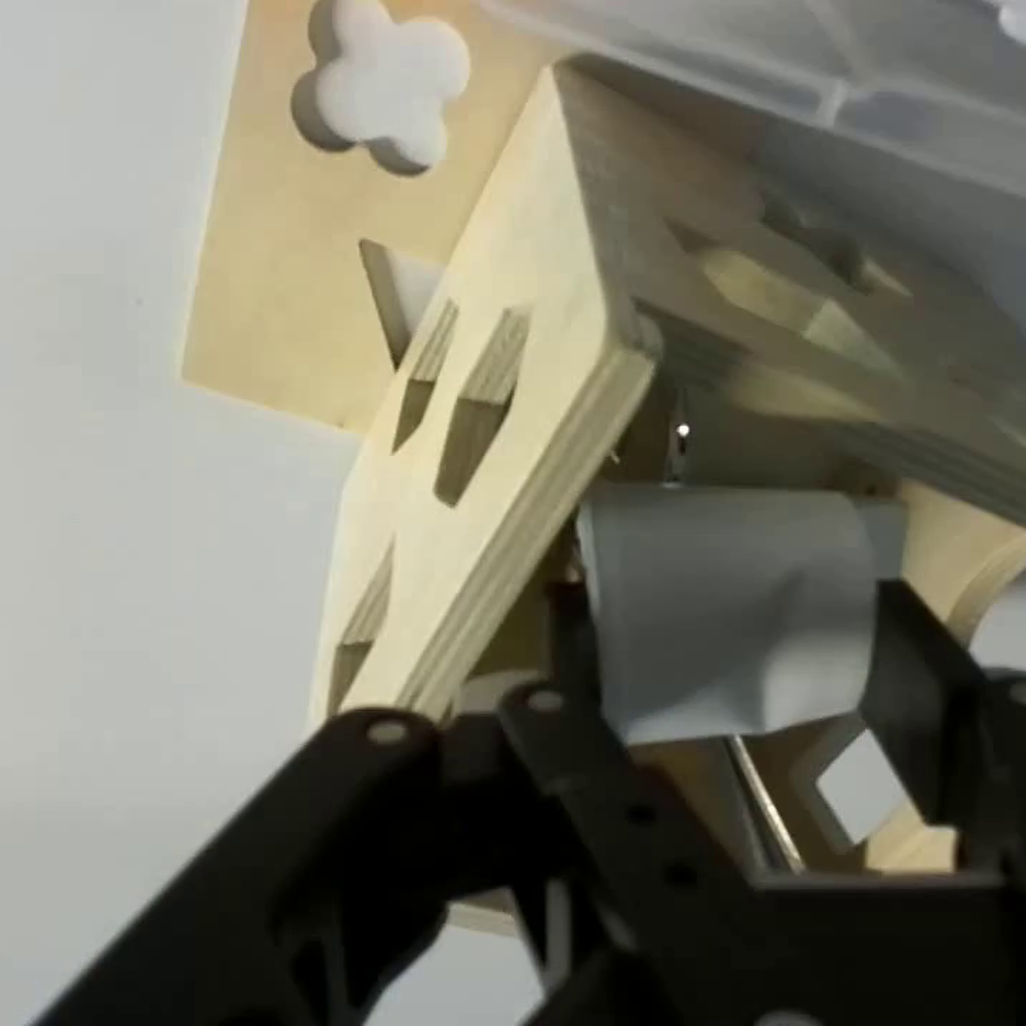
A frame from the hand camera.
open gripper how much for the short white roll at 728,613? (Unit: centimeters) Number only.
4.2

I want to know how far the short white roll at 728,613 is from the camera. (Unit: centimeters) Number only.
15.7

